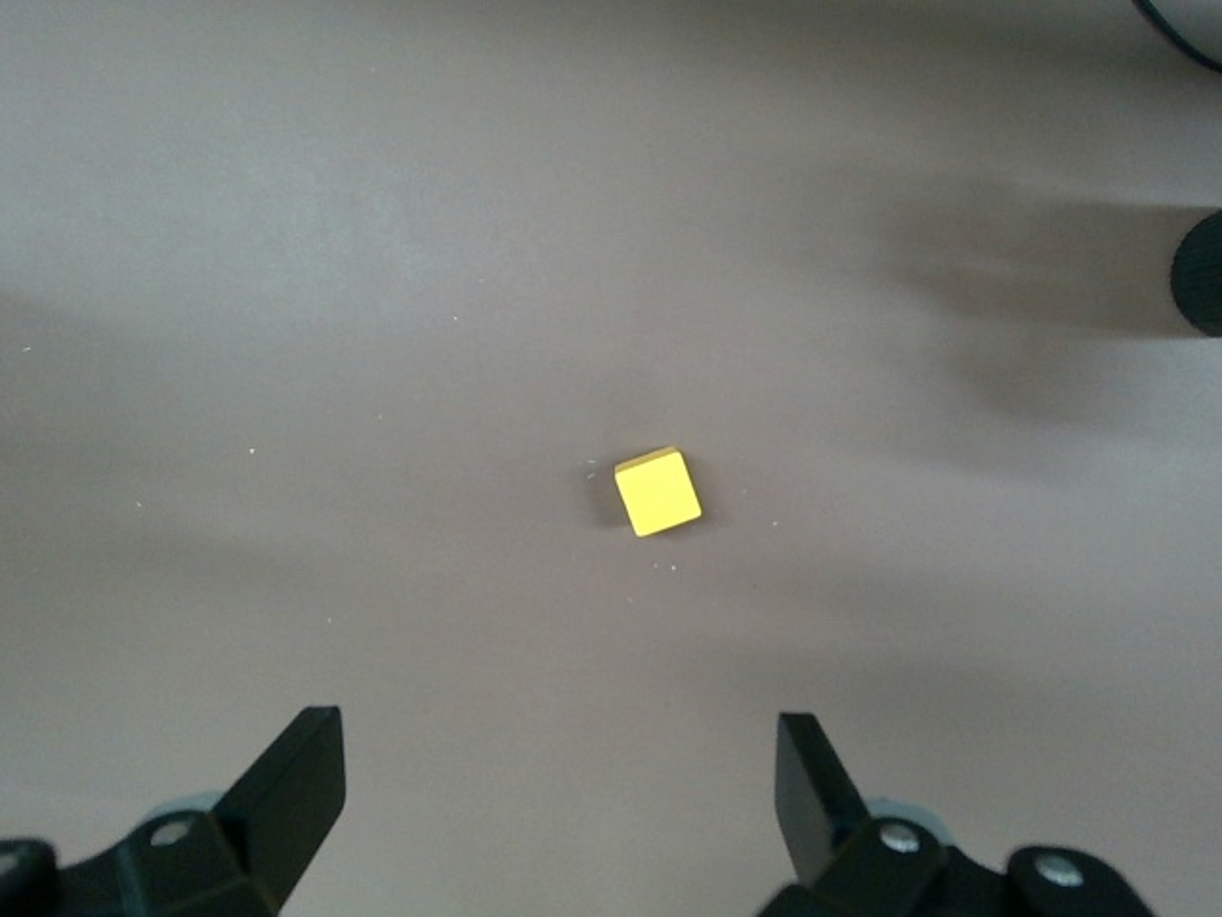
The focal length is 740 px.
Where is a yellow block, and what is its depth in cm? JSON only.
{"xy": [655, 482], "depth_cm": 52.4}
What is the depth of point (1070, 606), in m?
0.582
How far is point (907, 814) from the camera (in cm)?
59.8
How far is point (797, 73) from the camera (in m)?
0.538
